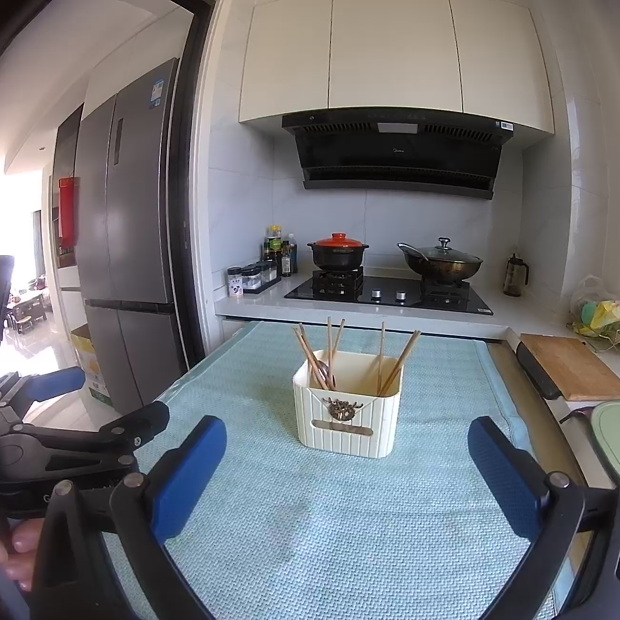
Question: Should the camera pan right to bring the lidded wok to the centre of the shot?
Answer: Yes

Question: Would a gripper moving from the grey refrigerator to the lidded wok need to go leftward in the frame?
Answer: No

